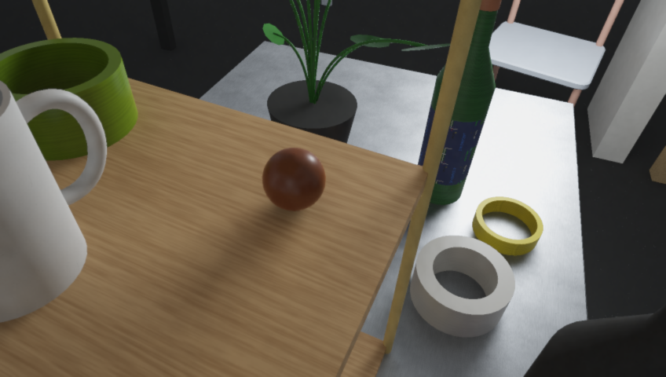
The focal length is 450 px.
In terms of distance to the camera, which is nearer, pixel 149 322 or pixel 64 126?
pixel 149 322

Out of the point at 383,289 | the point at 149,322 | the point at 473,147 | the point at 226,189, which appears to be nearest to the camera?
the point at 149,322

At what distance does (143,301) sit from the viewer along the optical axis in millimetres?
237

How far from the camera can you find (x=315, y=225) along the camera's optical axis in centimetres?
28.2

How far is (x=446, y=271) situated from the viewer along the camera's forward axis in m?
0.590

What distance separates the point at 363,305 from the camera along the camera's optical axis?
240mm

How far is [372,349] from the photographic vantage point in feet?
1.607

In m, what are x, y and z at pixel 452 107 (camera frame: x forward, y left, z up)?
(0.287, -0.076, 0.052)

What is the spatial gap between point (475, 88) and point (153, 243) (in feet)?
1.413

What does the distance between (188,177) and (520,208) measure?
20.12 inches

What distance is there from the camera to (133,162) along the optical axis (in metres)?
0.319

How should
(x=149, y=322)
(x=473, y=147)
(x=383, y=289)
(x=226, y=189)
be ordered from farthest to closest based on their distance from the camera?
(x=473, y=147) → (x=383, y=289) → (x=226, y=189) → (x=149, y=322)

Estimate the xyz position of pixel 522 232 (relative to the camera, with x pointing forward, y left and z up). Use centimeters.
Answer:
(64.7, -27.3, -6.3)

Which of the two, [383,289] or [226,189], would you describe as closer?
[226,189]

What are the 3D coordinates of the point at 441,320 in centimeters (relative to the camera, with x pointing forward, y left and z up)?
(51.3, -12.4, -15.1)

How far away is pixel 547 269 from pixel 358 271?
44.1 cm

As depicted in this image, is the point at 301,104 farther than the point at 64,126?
Yes

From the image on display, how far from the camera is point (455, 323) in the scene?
505 millimetres

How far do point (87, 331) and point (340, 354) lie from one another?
0.412ft

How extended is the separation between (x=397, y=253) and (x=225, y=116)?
1.095 ft

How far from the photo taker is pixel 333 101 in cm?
66.3

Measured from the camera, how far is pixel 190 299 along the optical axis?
239mm
